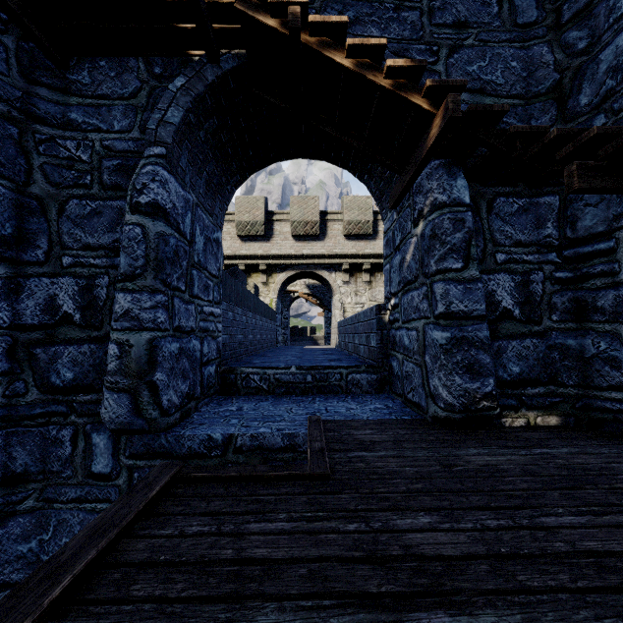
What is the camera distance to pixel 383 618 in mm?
1070

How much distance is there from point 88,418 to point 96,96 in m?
3.49

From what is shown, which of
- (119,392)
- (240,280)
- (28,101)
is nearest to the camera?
(119,392)

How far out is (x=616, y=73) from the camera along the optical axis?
2.94m

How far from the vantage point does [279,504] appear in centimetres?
180

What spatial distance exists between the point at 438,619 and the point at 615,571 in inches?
32.3

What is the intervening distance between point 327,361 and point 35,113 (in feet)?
17.8

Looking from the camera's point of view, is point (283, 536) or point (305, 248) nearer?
point (283, 536)

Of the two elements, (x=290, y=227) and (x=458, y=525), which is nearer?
(x=458, y=525)

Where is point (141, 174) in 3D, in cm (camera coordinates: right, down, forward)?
(-172, -139, 319)

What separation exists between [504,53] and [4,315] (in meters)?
6.06

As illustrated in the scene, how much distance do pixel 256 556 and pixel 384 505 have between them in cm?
76

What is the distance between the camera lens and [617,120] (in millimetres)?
2938

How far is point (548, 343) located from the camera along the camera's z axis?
10.9 feet

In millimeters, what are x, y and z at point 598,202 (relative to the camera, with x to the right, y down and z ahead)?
(2858, -1080, 3111)

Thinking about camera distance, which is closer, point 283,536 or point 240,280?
point 283,536

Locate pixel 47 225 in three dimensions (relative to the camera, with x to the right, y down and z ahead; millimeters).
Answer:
(-2801, -914, 3347)

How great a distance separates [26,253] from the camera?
3.26 metres

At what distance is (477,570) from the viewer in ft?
4.20

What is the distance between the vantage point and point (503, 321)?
3.35 metres

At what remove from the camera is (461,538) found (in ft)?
4.85

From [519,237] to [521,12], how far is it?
268cm

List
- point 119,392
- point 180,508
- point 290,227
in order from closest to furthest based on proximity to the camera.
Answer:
point 180,508
point 119,392
point 290,227
